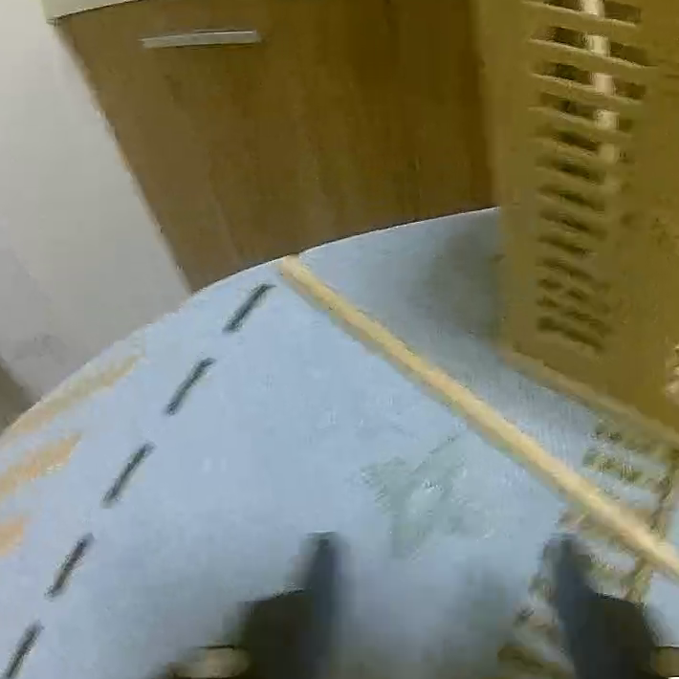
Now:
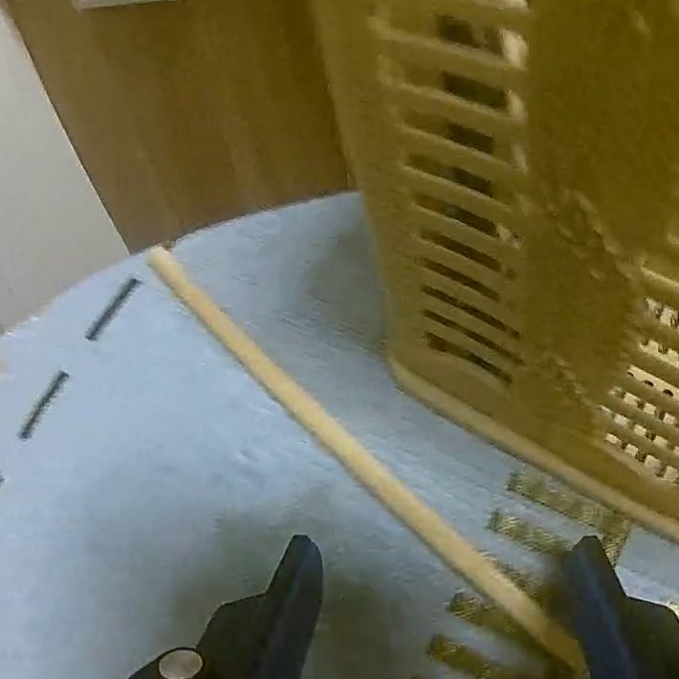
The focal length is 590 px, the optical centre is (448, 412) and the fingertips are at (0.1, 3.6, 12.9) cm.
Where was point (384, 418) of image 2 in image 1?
[497, 385]
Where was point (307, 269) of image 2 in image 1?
[421, 276]
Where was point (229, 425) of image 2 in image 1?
[367, 395]
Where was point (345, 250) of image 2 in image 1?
[453, 261]
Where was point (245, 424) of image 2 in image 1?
[380, 394]
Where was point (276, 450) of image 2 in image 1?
[411, 412]
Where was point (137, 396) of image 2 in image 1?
[283, 375]
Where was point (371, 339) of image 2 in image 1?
[481, 328]
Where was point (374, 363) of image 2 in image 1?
[484, 347]
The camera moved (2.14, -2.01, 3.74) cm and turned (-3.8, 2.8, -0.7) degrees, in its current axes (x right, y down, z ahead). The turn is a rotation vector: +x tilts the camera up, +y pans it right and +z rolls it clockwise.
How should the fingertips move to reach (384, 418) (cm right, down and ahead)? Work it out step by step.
Match in image 1: (497, 385)
Lens distortion: small
With the camera's turn undone = (497, 385) rotated by (3.8, -2.8, 0.7) degrees = (469, 346)
Parallax in x = 469 - 384 = 85 px
Pixels from centre = 469 - 448 = 21 px
Depth = (focal length · move right - pixels from centre · move ahead) / parallax = (590 · 2.14 - 21 · 3.74) / 85 = (1262.6 - 78.54) / 85 = 1184.06 / 85 = 13.9 cm
Right of the camera = (x - centre x) · depth / focal length = (384 - 448) · 13.9 / 590 = -1.5 cm
Down from the camera = (y - centre y) · depth / focal length = (418 - 412) · 13.9 / 590 = 0.1 cm
Offset = (right, down, depth) - fingertips = (-1.5, 0.1, 13.9) - (0.1, 3.6, 12.9) = (-1.6, -3.5, 1.0) cm
If I closed now, would that point be between the fingertips? no
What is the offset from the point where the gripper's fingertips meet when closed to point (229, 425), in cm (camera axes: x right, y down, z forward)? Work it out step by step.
Match in image 1: (367, 395)
Lens distortion: too large to triangulate
Depth ≈ 13.7 cm
Right of the camera ≈ -5.3 cm
Down from the camera ≈ 0.3 cm
Offset = (right, down, depth) - fingertips = (-5.3, 0.3, 13.7) - (0.1, 3.6, 12.9) = (-5.4, -3.3, 0.8) cm
If I closed now, would that point be between the fingertips? no
